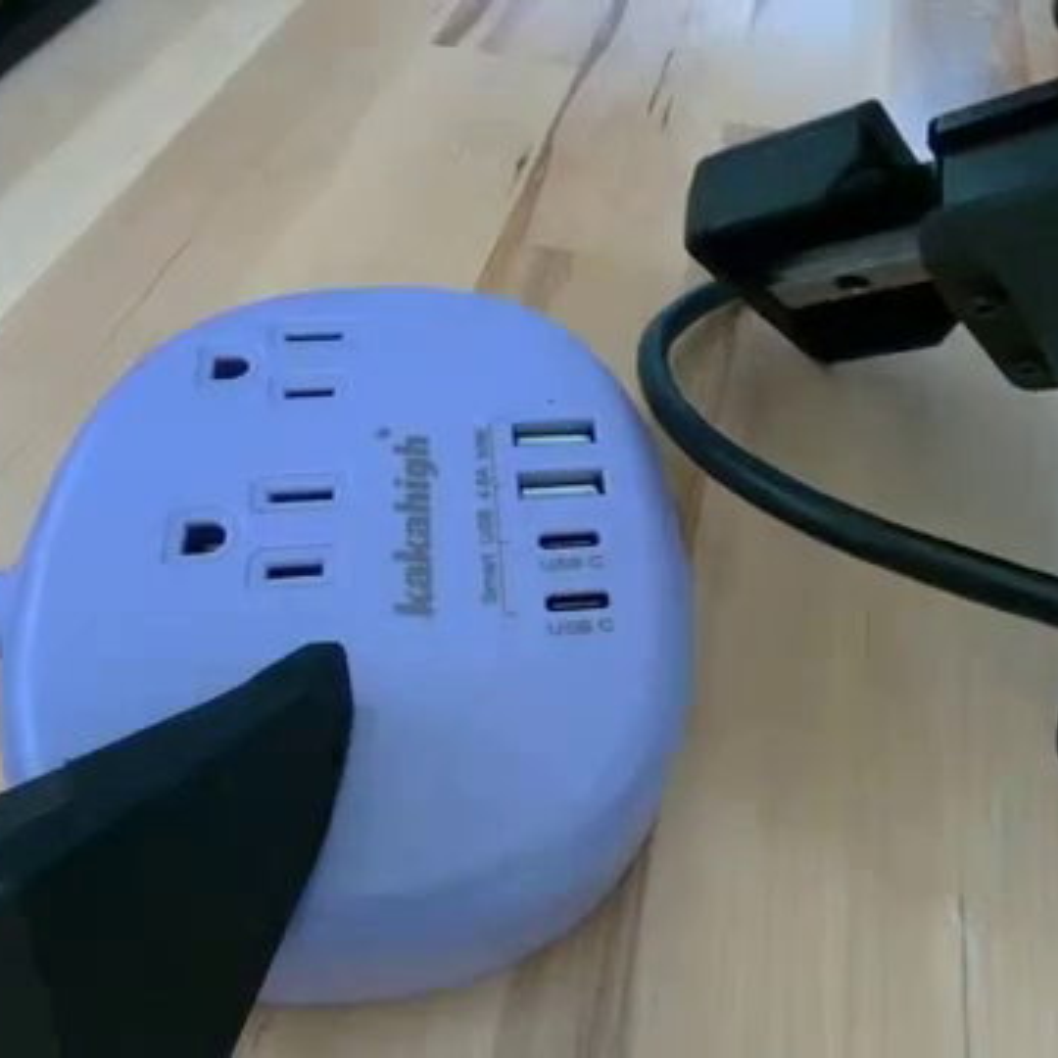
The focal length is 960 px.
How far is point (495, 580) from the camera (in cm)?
12.4
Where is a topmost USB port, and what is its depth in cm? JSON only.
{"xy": [571, 430], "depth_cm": 14.1}
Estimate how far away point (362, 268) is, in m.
0.206
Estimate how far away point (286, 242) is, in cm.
20.9
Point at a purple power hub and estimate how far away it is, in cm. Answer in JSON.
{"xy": [362, 471], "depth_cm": 13.2}
